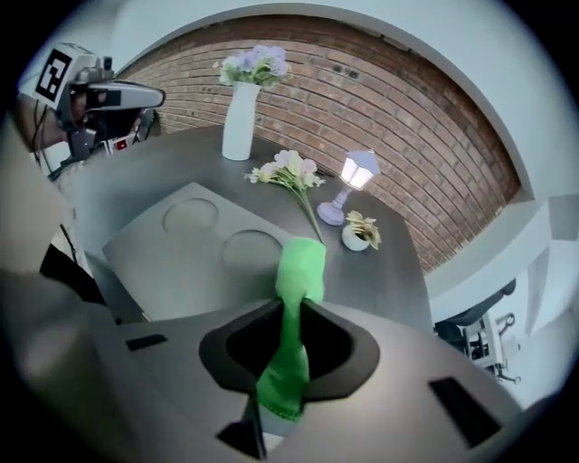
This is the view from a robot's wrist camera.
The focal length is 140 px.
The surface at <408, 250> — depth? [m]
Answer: about 0.403 metres
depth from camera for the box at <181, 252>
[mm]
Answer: about 133 millimetres
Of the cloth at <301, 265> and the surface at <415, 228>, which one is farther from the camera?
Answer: the surface at <415, 228>
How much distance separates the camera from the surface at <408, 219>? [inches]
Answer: about 23.1 inches
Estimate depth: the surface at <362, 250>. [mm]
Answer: about 312 millimetres
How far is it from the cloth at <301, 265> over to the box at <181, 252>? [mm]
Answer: about 139 millimetres
